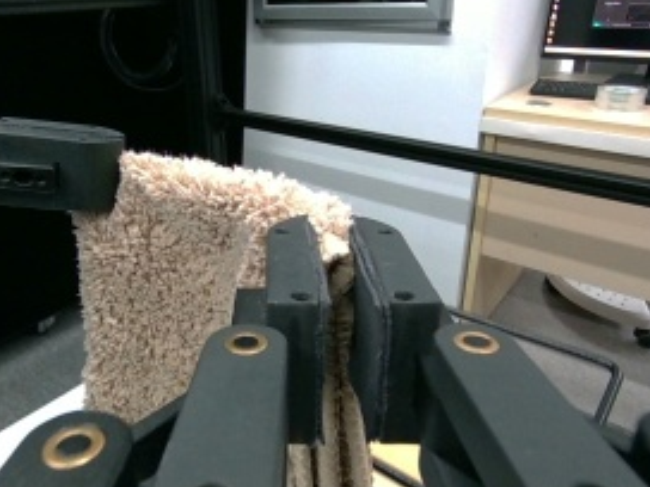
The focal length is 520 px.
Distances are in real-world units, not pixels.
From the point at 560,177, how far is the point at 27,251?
1.449m

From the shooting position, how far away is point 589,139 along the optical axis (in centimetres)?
118.5

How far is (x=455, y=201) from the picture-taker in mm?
1461

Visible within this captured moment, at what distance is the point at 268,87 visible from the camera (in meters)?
1.651

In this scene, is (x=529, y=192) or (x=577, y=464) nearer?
(x=577, y=464)

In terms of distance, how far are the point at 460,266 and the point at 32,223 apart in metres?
1.280

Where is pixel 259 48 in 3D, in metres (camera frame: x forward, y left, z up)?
(1.624, 0.210, 0.621)

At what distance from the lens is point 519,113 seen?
1.276 metres

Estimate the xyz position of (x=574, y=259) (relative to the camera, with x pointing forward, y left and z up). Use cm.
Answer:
(136.5, -62.8, -3.8)

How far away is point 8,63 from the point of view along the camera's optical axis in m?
1.161

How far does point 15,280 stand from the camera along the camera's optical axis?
151.6 centimetres

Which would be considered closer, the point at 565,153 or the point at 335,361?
the point at 335,361

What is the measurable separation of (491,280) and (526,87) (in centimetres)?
59.2

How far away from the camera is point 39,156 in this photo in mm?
149

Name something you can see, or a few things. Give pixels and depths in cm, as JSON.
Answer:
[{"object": "cloth", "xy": [163, 287], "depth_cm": 16.4}]

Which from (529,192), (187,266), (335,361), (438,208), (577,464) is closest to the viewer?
(577,464)

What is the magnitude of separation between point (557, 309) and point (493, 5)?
3.517 feet

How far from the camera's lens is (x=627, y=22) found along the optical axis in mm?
1431
